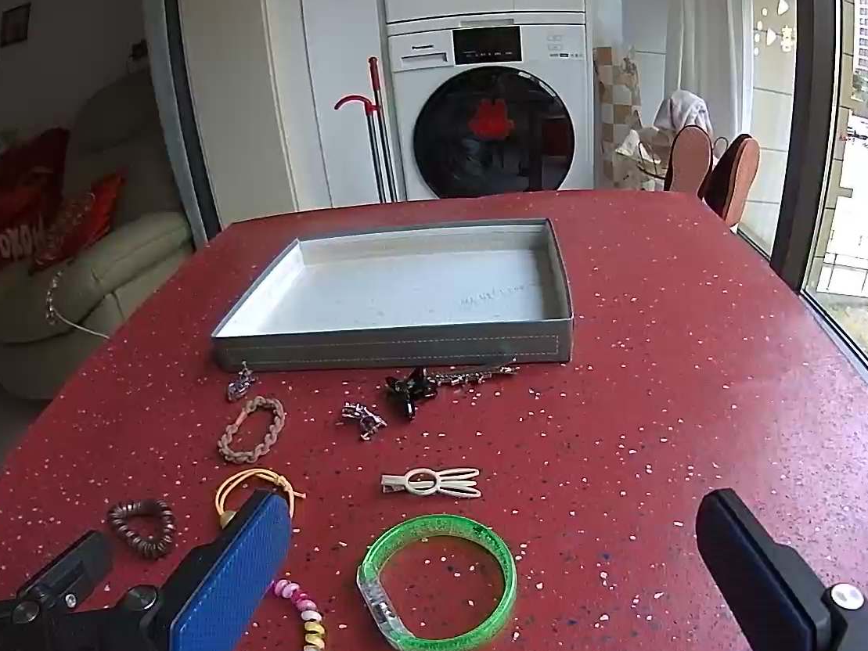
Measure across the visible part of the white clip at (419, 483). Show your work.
Real size: about 5.3 cm
Edge pixels: (381, 483), (476, 483)
Size in the image = 476 - 381 = 95 px
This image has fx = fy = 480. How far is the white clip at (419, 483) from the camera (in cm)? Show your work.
Depth = focal length * real size / size in the image = 480 * 5.3 / 95 = 26.8 cm
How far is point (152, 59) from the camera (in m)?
0.903
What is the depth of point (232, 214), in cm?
121.1
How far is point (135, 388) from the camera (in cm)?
36.3
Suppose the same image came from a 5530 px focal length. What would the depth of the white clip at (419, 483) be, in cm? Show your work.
Depth = focal length * real size / size in the image = 5530 * 5.3 / 95 = 308.5 cm
